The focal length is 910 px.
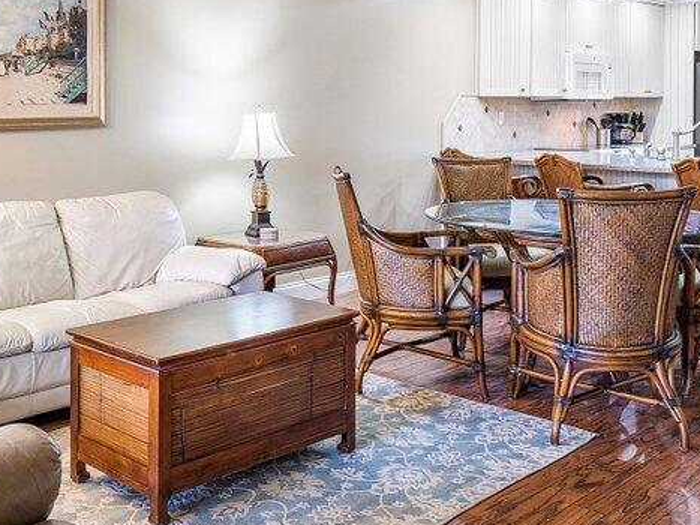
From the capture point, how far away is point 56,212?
4485 mm

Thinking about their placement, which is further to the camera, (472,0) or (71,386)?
(472,0)

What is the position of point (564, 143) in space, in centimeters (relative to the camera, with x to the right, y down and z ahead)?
(195, -113, 840)

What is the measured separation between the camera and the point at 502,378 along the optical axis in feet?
15.4

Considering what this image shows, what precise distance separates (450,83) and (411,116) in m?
0.57

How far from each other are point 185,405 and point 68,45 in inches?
96.1

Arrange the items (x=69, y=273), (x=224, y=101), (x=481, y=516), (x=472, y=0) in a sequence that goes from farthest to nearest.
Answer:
(x=472, y=0)
(x=224, y=101)
(x=69, y=273)
(x=481, y=516)

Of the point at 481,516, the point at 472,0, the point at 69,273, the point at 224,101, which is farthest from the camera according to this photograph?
the point at 472,0

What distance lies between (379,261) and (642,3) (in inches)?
214

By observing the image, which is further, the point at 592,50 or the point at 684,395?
the point at 592,50

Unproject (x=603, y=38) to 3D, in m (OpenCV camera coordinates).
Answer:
(2.23, -2.00, 7.96)

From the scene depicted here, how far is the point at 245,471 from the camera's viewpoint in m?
3.43

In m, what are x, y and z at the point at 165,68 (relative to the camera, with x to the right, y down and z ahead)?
(-1.09, -1.14, 5.16)

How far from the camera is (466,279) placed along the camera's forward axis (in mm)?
4413

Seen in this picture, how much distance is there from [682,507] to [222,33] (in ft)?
11.8

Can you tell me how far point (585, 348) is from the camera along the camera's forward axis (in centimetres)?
384

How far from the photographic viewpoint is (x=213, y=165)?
219 inches

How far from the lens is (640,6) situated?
8.43 metres

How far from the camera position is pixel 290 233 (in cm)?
563

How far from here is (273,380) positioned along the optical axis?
3334mm

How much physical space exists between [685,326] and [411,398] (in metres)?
1.39

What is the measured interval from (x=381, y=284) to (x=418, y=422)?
0.68 m

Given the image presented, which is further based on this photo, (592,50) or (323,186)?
(592,50)
